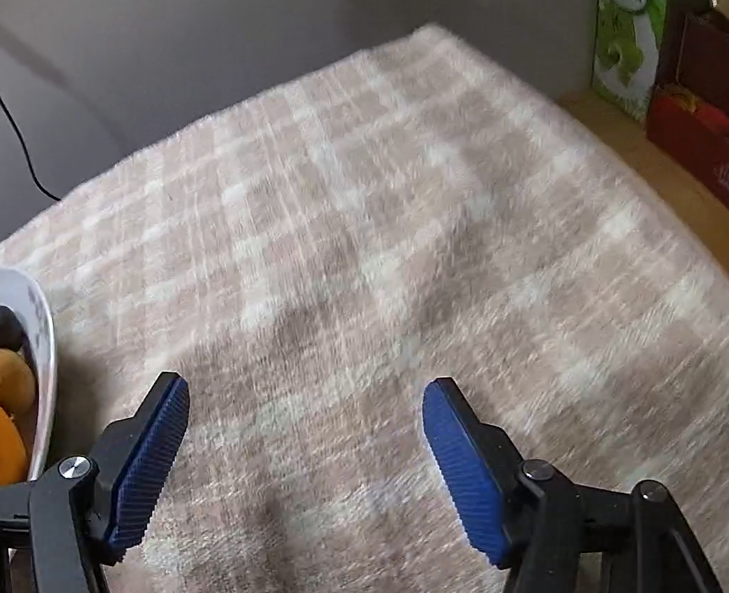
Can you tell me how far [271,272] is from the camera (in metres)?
0.168

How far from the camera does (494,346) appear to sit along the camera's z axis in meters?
0.136

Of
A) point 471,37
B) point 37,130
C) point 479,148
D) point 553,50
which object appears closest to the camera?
point 479,148

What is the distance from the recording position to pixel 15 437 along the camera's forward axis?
0.116m

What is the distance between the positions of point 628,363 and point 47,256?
293mm

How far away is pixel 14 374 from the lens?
5.34 inches

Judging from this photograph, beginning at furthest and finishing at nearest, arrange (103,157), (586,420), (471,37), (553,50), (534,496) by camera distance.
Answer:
(553,50), (471,37), (103,157), (586,420), (534,496)

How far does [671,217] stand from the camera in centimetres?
13.9

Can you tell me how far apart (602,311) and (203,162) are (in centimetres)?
20.8

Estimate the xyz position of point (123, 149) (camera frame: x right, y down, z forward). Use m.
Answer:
(-0.245, -0.151, 0.374)

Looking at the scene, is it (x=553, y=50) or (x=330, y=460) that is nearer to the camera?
(x=330, y=460)

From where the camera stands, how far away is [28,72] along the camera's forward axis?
26.1cm

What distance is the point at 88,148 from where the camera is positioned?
13.88 inches

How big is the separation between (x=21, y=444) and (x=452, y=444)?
0.153m

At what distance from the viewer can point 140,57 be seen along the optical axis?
31.1 centimetres

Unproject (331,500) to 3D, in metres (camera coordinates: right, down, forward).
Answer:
(-0.008, 0.061, 0.119)

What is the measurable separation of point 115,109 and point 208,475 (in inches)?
14.59

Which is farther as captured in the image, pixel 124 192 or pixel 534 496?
pixel 124 192

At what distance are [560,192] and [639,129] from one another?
1.695 ft

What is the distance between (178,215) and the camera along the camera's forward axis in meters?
0.200

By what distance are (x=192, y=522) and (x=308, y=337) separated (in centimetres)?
7.7

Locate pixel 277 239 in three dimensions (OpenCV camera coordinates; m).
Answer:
(-0.037, -0.024, 0.178)

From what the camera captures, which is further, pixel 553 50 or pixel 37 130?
pixel 553 50
